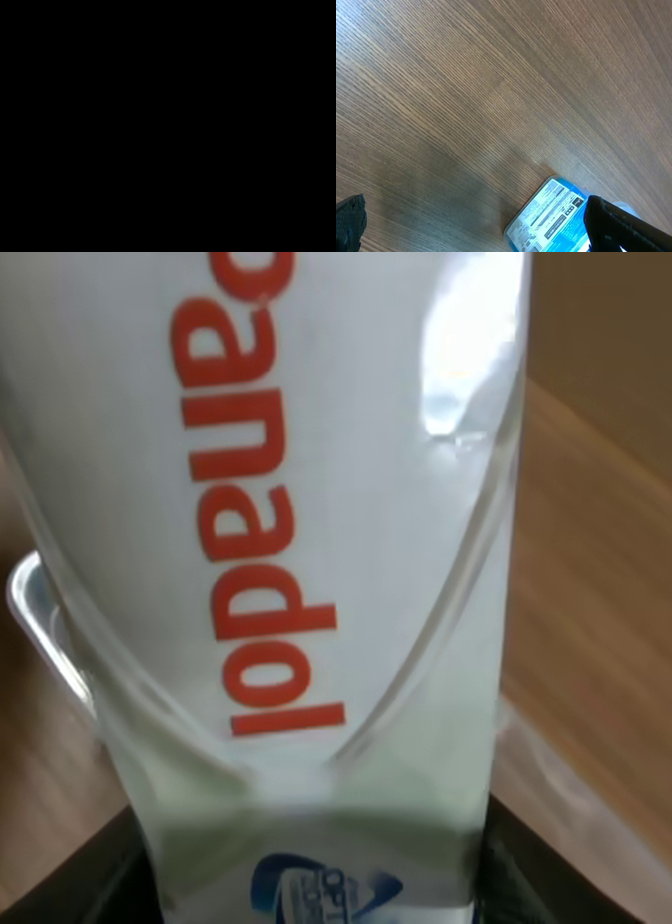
- What's the left-right and up-down distance between where the gripper is pointing and the blue box seen at (549, 217)?
(A) 3 in right; 6 in down (B) 3 in left; 6 in down (C) 3 in right; 6 in up (D) 3 in left; 6 in up
- A
- How far in the gripper's pointing direction does the blue box seen at (549, 217) lie beyond the fingertips?
(A) 5 in (B) 1 in (C) 9 in (D) 3 in
- A
